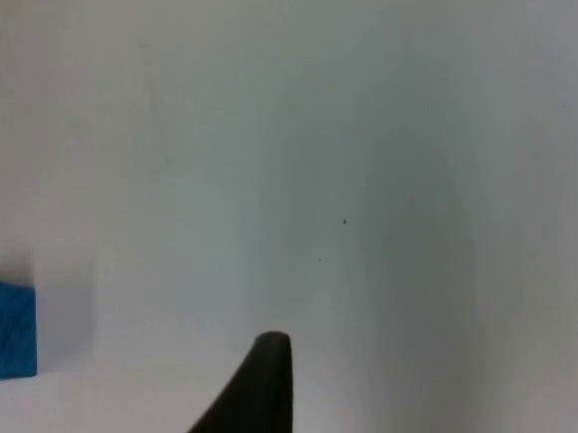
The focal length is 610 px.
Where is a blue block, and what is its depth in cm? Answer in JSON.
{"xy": [17, 329], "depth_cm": 32.9}
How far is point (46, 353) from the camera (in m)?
0.347
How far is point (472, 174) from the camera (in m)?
0.361
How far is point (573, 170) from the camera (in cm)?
35.9
